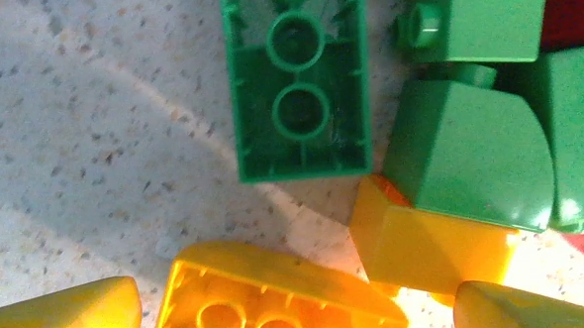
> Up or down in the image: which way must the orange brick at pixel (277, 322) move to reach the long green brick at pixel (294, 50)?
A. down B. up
B. up
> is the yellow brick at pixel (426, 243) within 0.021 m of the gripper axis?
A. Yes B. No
B. No
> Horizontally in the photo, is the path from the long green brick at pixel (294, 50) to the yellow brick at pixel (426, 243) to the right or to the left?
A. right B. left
A. right
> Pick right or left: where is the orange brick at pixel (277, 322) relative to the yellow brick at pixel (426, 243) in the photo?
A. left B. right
A. left
